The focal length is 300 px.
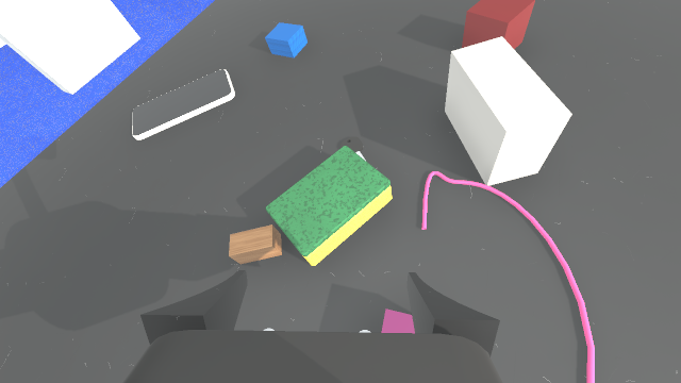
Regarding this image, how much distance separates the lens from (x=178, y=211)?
32.9 centimetres

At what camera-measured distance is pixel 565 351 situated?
0.197m

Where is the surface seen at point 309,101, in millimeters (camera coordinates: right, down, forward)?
(-40, -113, 381)

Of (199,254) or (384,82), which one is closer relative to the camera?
(199,254)

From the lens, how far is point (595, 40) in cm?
33.6

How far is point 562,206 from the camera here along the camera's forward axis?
0.247 m

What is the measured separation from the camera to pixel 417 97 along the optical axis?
1.136 ft

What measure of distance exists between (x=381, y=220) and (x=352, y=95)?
175mm

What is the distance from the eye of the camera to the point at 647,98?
28.4 centimetres

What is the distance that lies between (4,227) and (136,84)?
26.0 cm

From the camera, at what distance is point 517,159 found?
0.243m

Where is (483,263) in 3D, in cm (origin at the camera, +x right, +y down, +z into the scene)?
(11.2, 5.6, 23.7)

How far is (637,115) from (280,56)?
0.420 meters

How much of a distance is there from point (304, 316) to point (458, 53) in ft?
0.847

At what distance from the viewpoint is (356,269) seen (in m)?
0.254

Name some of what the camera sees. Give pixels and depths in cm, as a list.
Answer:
- sponge [330,203]: 25.8 cm
- phone [182,104]: 41.9 cm
- block [255,245]: 26.0 cm
- key [353,145]: 32.3 cm

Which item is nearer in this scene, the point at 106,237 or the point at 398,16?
the point at 106,237

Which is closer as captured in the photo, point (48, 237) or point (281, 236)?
point (281, 236)
